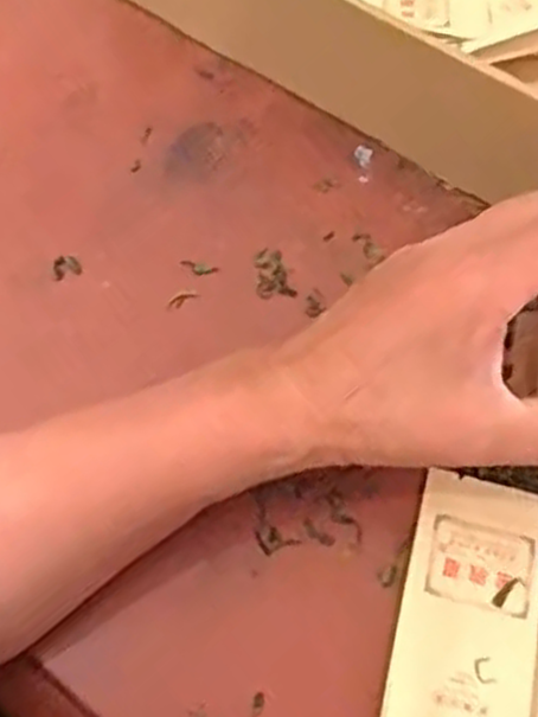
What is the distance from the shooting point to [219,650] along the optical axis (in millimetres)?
371

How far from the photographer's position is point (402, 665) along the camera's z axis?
1.170 ft

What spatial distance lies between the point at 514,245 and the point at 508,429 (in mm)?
64

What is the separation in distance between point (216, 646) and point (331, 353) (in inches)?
5.12

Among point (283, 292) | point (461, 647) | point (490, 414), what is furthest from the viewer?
point (283, 292)

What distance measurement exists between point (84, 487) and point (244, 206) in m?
0.168

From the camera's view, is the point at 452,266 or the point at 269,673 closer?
the point at 452,266

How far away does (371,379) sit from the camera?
1.035 ft

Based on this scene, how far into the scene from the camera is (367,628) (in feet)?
1.217

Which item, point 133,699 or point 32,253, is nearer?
point 133,699

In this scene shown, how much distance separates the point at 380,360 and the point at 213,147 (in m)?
0.178

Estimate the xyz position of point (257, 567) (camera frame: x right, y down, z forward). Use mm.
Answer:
(-5, 84, 380)

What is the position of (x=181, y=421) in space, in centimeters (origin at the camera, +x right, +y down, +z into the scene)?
(-3.1, 2.2, 32.7)

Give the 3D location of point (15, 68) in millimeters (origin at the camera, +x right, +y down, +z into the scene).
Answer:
(-128, -147, 455)

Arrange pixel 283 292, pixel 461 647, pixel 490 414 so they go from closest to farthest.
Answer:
pixel 490 414 < pixel 461 647 < pixel 283 292

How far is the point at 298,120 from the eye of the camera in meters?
0.456

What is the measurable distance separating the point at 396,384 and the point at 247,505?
10.4 centimetres

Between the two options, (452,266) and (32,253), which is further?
(32,253)

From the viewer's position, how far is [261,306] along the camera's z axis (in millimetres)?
417

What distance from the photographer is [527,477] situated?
15.42 inches

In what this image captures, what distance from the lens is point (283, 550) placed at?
382mm

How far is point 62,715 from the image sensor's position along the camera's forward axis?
0.355m

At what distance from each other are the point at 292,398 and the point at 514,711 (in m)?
0.145
